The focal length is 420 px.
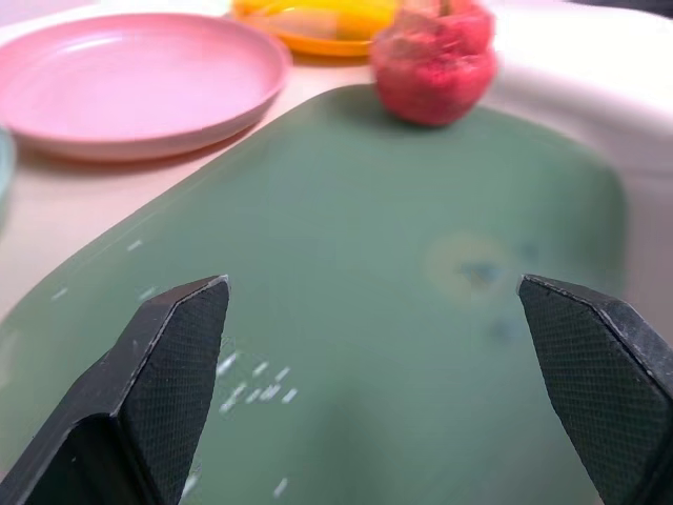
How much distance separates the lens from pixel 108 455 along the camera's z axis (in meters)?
0.057

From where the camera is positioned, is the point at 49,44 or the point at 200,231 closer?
the point at 200,231

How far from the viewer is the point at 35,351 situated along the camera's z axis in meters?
0.149

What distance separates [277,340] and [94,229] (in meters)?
0.113

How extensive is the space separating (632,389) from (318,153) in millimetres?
214

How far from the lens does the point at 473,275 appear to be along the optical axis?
0.606ft

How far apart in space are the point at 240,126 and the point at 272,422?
18.9 cm

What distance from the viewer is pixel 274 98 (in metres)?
0.277

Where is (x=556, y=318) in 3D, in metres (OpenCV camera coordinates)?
(0.045, 0.013, 0.084)

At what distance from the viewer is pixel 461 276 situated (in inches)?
7.26

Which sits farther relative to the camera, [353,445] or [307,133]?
[307,133]

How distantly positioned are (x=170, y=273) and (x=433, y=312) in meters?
0.113

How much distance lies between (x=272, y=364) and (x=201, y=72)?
0.262 meters

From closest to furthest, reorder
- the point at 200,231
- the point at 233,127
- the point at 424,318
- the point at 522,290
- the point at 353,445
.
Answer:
the point at 522,290 < the point at 353,445 < the point at 424,318 < the point at 200,231 < the point at 233,127

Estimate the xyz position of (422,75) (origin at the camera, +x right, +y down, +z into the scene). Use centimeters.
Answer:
(4.8, -10.1, 23.1)

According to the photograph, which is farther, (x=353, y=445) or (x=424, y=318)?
(x=424, y=318)

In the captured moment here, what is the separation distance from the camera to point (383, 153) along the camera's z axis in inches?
10.00

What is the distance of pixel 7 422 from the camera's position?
0.131 m

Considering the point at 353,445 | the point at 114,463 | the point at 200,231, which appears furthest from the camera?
the point at 200,231

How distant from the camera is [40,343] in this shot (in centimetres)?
15.1

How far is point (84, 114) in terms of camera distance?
0.875 feet

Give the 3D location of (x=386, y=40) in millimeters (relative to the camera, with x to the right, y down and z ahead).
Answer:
(29, -125, 239)

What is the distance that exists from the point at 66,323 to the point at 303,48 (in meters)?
0.285
